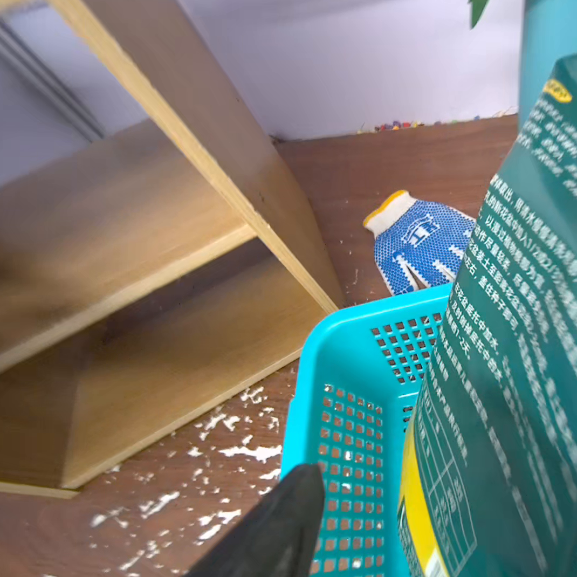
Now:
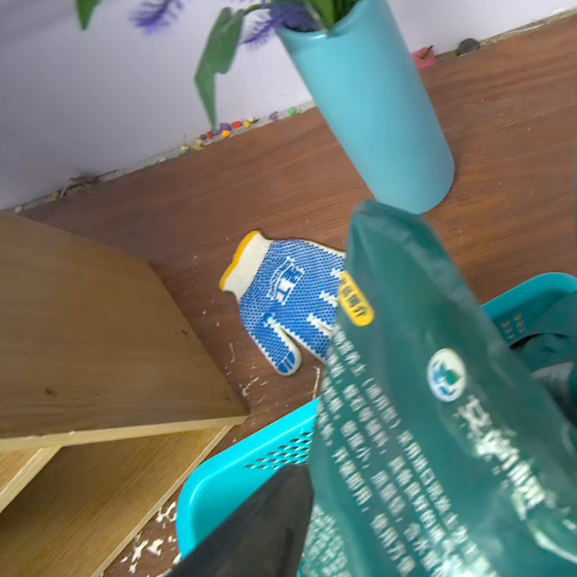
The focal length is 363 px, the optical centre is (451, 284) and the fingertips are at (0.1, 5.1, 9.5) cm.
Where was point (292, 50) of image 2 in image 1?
[531, 3]
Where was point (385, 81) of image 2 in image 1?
out of view
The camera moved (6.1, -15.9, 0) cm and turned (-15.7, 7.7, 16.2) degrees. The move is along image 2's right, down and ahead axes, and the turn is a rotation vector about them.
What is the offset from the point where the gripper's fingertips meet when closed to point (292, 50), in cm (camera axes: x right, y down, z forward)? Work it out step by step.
Match in image 1: (531, 3)
Lens distortion: small
With the camera's turn undone = (531, 3) rotated by (15.7, -7.7, -16.2) degrees = (375, -210)
Parallax in y = -210 − 50 = -260 px
Pixels from centre = -210 − 284 = -494 px
Depth = (focal length × move down − pixels from centre × move ahead) ÷ parallax = (363 × (-15.9) − (-494) × 0) ÷ (-260) = (-5771.7 − 0) ÷ (-260) = -5771.7 ÷ (-260) = 22.2 cm
Right of the camera ≈ -9.8 cm
Down from the camera ≈ -13.4 cm
From the fingertips = (right, down, depth) − fingertips = (-9.8, -13.4, 22.2) − (0.1, 5.1, 9.5) = (-9.9, -18.5, 12.7) cm
Would the fingertips close on that exact spot? no
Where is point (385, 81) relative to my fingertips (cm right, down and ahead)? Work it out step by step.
Match in image 1: out of view, so can't triangulate
Depth by eye ≈ 26.4 cm
Right of the camera ≈ -4.8 cm
Down from the camera ≈ -13.8 cm
From the fingertips = (right, down, depth) − fingertips = (-4.8, -13.8, 26.4) − (0.1, 5.1, 9.5) = (-4.9, -18.9, 16.9) cm
Would the fingertips close on that exact spot? no
